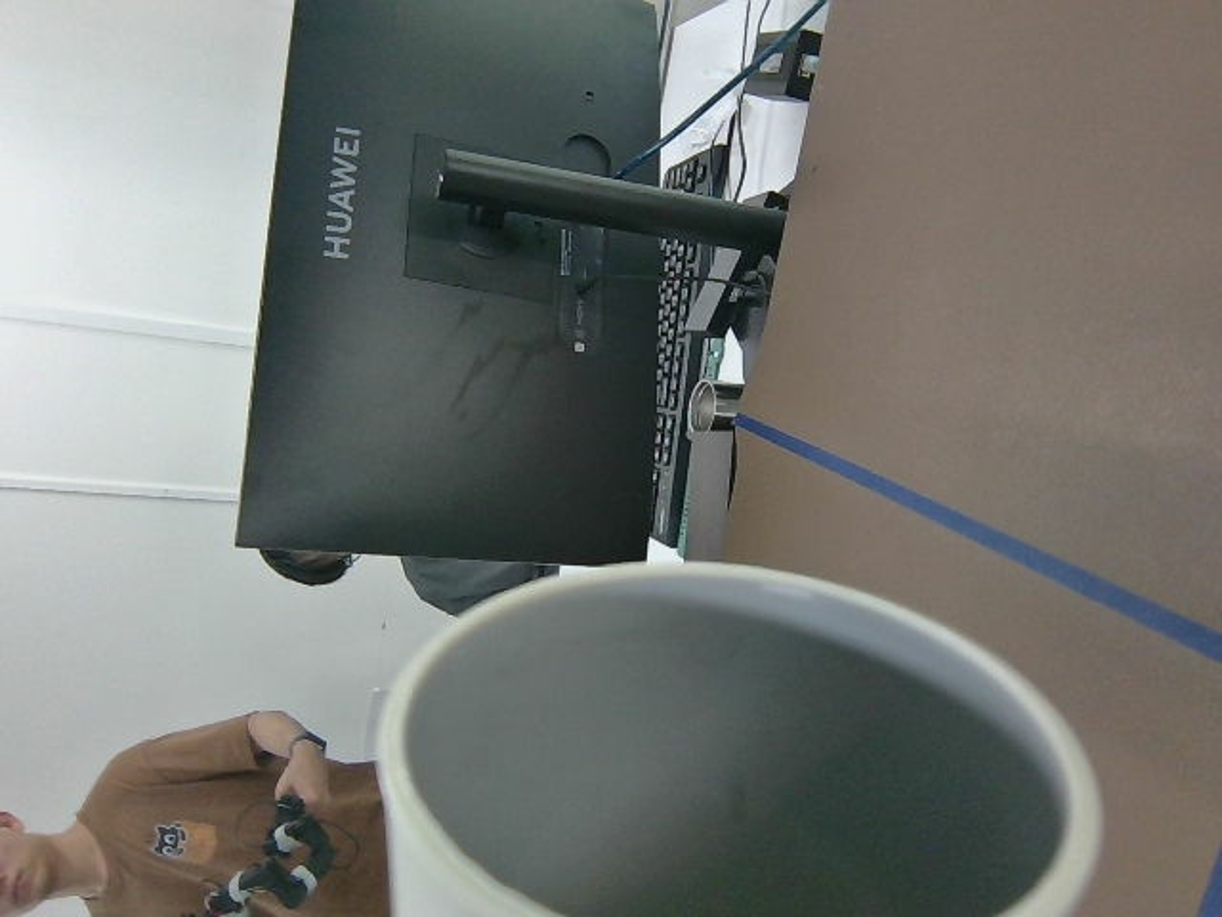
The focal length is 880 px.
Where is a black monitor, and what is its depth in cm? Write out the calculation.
Pixel: (451, 396)
Endpoints: (266, 269), (653, 283)
Size in pixels = sqrt((653 - 266)**2 + (283 - 269)**2) = 387 px
Physical size ~ 31.0 cm
Depth = focal length * physical size / size in pixels = 880 * 31.0 / 387 = 70.5 cm
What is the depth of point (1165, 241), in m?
0.349
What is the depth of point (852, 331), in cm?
54.2
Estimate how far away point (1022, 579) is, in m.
0.403
